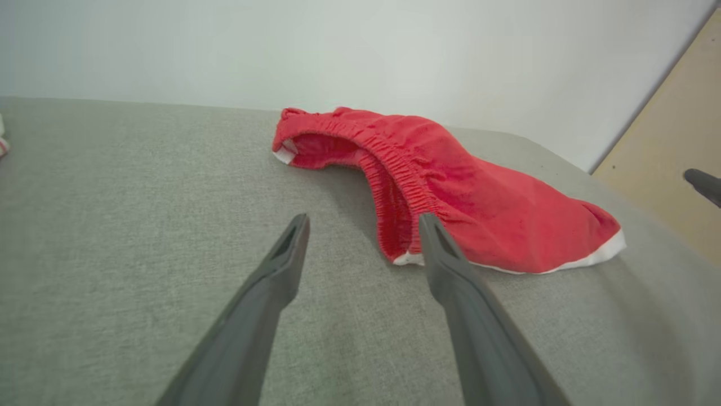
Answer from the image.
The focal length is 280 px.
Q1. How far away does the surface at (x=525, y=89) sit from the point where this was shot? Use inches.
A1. 30.0 in

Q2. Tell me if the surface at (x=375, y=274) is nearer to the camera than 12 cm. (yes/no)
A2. no

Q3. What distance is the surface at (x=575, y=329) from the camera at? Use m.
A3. 0.195 m

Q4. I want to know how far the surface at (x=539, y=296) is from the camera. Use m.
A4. 0.207 m

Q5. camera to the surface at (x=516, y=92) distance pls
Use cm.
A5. 75.7 cm

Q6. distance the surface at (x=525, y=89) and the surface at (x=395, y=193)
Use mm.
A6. 786 mm

